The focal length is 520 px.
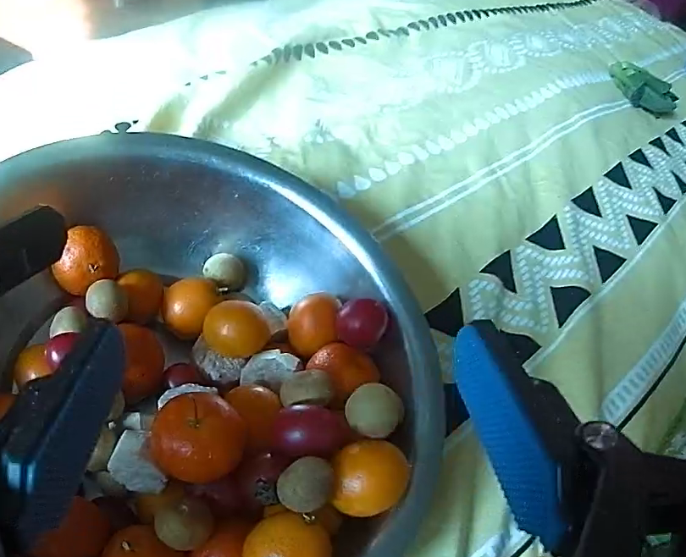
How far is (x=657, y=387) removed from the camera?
0.35m

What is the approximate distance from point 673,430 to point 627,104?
1.493 feet

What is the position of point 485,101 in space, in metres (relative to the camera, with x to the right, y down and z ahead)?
(0.157, -0.185, 0.522)

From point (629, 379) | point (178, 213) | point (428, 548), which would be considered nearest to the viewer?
point (428, 548)

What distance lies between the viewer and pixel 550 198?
0.45 metres

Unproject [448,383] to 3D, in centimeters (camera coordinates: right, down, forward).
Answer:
(6.7, 6.8, 32.3)

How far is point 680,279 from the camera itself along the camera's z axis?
0.42m

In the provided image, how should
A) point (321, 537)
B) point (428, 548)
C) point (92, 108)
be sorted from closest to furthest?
point (321, 537) < point (428, 548) < point (92, 108)

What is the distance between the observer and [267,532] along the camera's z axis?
0.638ft

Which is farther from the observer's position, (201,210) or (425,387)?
(201,210)

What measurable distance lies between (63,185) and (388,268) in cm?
19.4

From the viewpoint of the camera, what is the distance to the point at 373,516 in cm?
22.3

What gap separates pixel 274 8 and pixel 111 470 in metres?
0.54

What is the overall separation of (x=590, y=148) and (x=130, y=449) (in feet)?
1.69

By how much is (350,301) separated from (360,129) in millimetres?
231

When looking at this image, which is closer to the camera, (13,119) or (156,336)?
(156,336)

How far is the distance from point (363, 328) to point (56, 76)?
388mm

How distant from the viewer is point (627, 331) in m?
0.38

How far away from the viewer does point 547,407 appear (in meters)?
0.09

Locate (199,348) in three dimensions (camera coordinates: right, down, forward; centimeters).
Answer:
(-8.0, 4.1, 28.7)

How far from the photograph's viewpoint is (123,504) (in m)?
0.22

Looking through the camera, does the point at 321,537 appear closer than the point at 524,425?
No

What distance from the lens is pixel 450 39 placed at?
0.59 metres
